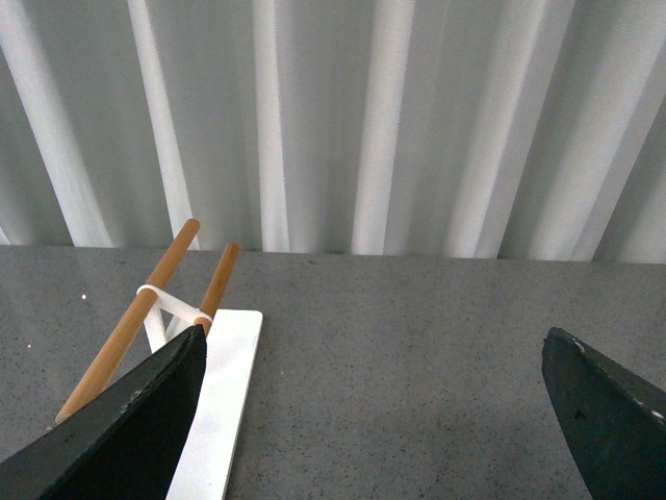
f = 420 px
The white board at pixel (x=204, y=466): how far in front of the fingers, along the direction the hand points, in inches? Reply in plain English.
Along the tool axis, the white board at pixel (x=204, y=466) sits beyond the tool tip by 5.3 inches.
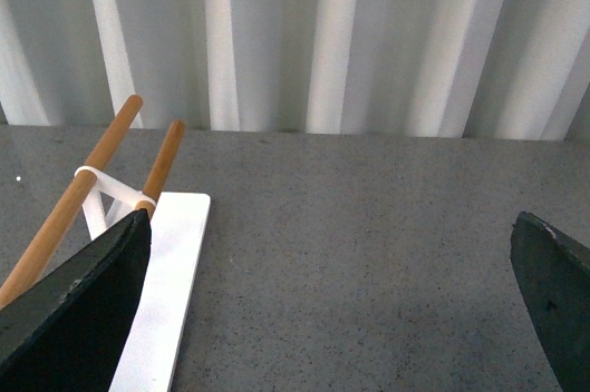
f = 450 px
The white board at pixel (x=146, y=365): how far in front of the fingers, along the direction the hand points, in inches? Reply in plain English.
Along the tool axis, the white board at pixel (x=146, y=365) sits beyond the tool tip by 5.1 inches.
